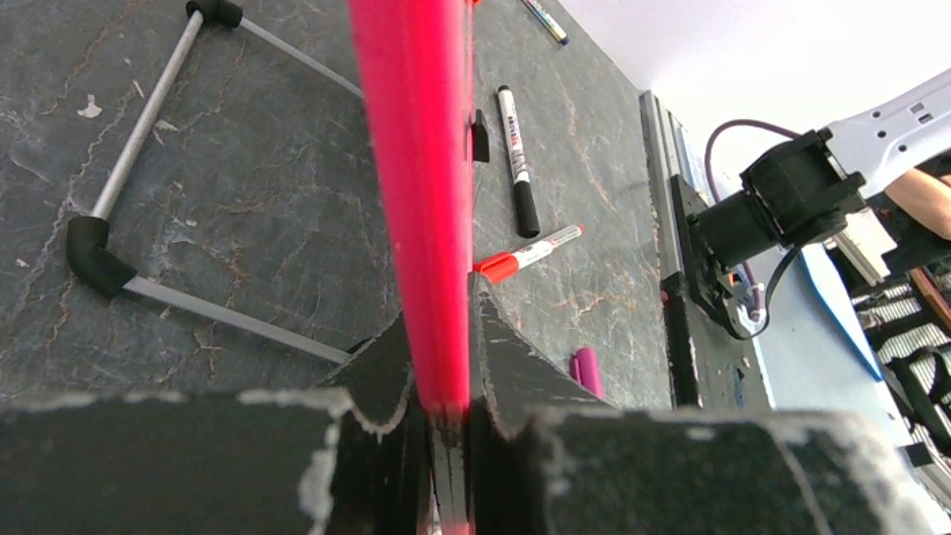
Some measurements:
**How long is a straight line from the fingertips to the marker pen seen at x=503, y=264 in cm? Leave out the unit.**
17.3

